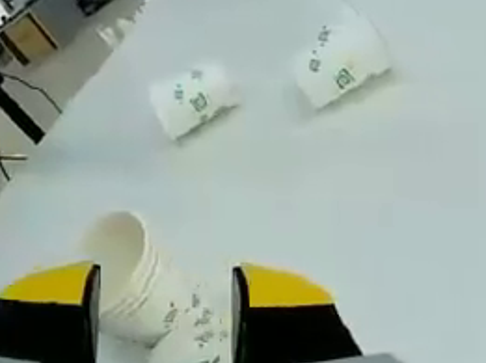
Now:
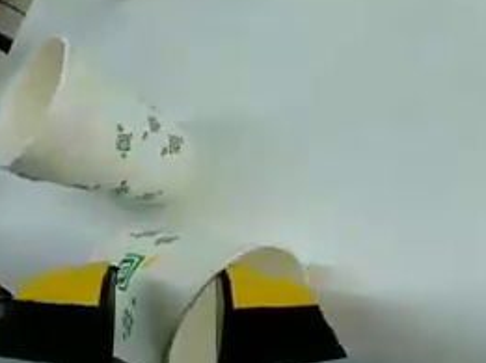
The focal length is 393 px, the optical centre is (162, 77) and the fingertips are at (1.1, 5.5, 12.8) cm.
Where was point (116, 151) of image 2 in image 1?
[162, 321]
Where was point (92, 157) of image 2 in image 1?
[142, 320]
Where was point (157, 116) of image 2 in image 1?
[199, 293]
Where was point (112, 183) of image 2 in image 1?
[149, 341]
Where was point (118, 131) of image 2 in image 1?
[169, 307]
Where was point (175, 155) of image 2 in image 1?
[206, 327]
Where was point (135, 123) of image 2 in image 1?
[182, 300]
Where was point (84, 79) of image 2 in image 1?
[161, 273]
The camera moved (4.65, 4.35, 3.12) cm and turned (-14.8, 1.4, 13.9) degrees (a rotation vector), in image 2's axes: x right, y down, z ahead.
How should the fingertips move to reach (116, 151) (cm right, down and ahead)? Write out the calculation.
Same point in image 1: (162, 321)
Lens distortion: too large to triangulate
Depth by eye ≈ 18.4 cm
Right of the camera = (x - centre x) * depth / focal length = (116 - 162) * 18.4 / 393 = -2.2 cm
Down from the camera = (y - centre y) * depth / focal length = (151 - 77) * 18.4 / 393 = 3.5 cm
From the fingertips = (right, down, depth) - fingertips = (-2.2, 3.5, 18.4) - (1.1, 5.5, 12.8) = (-3.3, -2.0, 5.6) cm
If I closed now, would that point be between the fingertips? no
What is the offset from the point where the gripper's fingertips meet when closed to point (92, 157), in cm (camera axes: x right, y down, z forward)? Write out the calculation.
Same point in image 1: (142, 320)
Lens distortion: too large to triangulate
Depth by eye ≈ 17.6 cm
Right of the camera = (x - centre x) * depth / focal length = (92 - 162) * 17.6 / 393 = -3.1 cm
Down from the camera = (y - centre y) * depth / focal length = (157 - 77) * 17.6 / 393 = 3.6 cm
From the fingertips = (right, down, depth) - fingertips = (-3.1, 3.6, 17.6) - (1.1, 5.5, 12.8) = (-4.2, -1.9, 4.8) cm
If I closed now, would that point be between the fingertips? no
